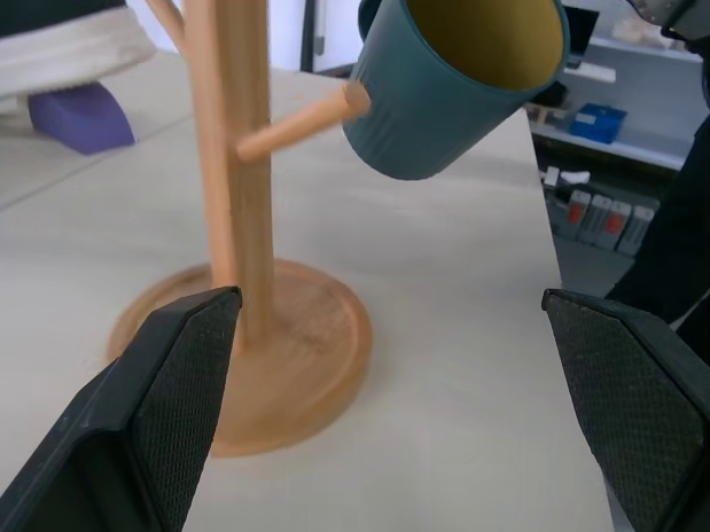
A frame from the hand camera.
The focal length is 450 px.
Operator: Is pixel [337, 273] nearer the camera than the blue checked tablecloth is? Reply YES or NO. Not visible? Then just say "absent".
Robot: absent
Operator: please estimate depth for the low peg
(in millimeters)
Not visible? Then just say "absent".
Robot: approximately 136 mm
